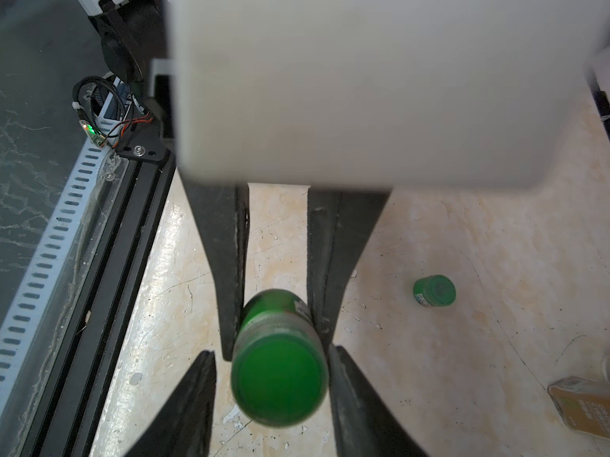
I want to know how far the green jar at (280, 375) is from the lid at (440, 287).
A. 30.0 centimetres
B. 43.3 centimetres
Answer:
A
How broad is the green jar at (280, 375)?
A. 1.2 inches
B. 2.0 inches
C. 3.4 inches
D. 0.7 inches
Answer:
A
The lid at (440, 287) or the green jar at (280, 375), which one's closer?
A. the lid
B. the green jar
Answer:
B
